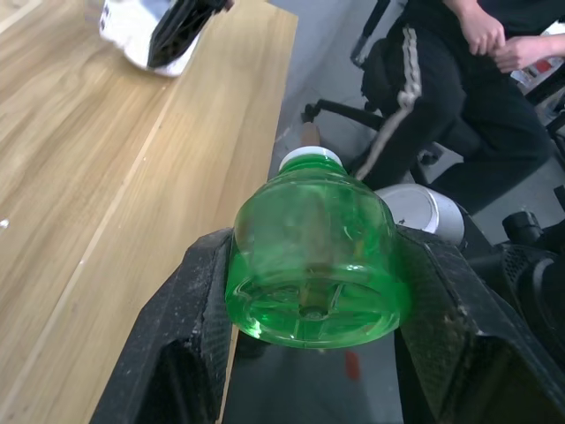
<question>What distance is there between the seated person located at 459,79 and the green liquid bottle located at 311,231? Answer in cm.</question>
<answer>Straight line: 101.7 cm.</answer>
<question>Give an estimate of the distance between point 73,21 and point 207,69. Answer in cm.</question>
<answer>Best guess: 12.7 cm.</answer>
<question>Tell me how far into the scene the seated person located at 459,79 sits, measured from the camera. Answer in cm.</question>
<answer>Around 91.2 cm.</answer>
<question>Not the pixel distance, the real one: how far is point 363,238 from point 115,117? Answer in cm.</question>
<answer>~25.3 cm</answer>
